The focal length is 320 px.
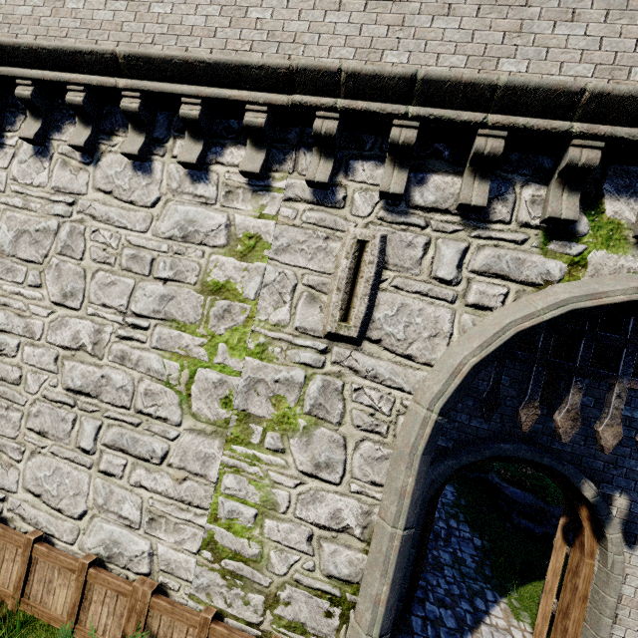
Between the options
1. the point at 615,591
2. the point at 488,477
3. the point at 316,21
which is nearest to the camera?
the point at 316,21

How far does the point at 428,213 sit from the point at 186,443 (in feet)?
15.4

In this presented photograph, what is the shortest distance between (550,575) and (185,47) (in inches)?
445

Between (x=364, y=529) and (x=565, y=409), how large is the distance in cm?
316

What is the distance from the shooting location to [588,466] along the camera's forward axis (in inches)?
233

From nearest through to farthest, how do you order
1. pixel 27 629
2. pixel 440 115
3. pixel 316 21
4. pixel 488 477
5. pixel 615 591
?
pixel 440 115 → pixel 316 21 → pixel 27 629 → pixel 615 591 → pixel 488 477

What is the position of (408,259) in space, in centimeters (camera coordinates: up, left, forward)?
(78, -117, 420)

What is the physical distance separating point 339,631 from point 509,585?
6110 millimetres

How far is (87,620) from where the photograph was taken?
468 cm

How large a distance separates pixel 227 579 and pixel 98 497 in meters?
2.36

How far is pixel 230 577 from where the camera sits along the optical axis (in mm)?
4461

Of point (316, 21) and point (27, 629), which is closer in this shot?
point (316, 21)

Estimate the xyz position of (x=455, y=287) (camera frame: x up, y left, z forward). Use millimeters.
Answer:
(401, -1740, 4078)

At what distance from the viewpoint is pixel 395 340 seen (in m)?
4.19

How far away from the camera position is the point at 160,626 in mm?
4461

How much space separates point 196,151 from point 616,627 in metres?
10.8

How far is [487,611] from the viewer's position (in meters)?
6.98

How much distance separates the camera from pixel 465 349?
3840mm

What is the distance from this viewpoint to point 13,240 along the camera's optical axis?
17.8ft

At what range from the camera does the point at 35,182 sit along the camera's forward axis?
541 cm

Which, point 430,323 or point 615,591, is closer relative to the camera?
point 430,323

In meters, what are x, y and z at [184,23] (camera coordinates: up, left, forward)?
(4.10, 1.86, 4.43)

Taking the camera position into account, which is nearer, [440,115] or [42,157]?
[440,115]
